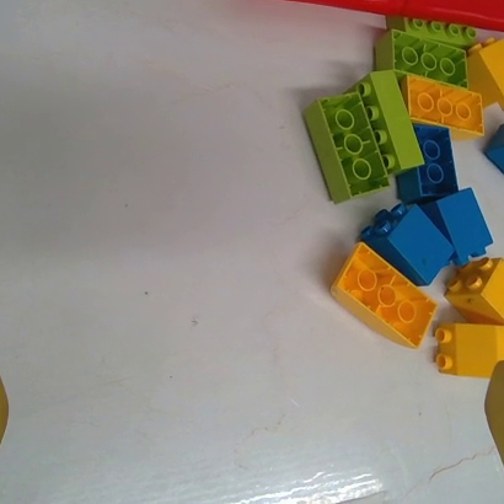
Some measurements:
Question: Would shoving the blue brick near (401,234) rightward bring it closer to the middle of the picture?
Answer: no

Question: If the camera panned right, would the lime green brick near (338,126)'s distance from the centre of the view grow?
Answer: no

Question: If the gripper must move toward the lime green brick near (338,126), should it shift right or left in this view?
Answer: right

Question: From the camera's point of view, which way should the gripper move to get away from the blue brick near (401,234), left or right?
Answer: left

